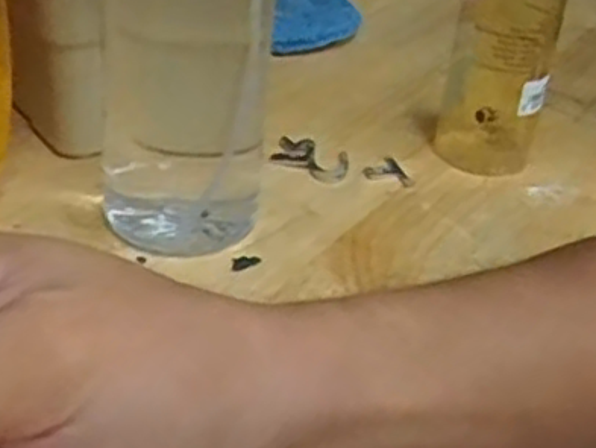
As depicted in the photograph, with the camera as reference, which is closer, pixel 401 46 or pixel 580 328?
pixel 580 328

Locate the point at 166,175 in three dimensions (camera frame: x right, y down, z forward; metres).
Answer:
(-0.057, -0.021, 0.403)

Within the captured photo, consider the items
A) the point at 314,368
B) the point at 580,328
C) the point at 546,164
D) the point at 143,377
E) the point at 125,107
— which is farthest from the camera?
the point at 546,164

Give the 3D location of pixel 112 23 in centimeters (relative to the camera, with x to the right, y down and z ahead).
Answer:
(-7.2, -7.8, 36.0)

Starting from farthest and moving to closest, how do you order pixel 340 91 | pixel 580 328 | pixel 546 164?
1. pixel 340 91
2. pixel 546 164
3. pixel 580 328

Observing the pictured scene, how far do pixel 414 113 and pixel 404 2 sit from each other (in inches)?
6.83

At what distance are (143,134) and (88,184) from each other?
0.146 ft

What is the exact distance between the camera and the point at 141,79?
1.236ft

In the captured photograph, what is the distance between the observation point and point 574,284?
279 mm

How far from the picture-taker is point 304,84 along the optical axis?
0.544 m

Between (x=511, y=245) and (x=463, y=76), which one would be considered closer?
(x=511, y=245)

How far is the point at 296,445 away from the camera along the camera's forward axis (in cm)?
21.8

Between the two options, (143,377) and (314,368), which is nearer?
(143,377)

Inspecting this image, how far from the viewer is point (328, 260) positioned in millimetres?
391

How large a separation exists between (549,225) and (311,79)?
0.590 ft

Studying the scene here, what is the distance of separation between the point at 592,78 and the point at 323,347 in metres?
0.420

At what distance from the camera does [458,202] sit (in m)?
0.444

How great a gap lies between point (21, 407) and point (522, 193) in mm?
331

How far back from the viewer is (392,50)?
1.941 feet

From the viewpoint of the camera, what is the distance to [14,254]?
206 millimetres

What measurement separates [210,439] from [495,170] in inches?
12.49

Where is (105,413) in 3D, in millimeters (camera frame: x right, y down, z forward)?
(-38, 37, 182)

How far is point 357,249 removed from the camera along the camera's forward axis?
1.312ft
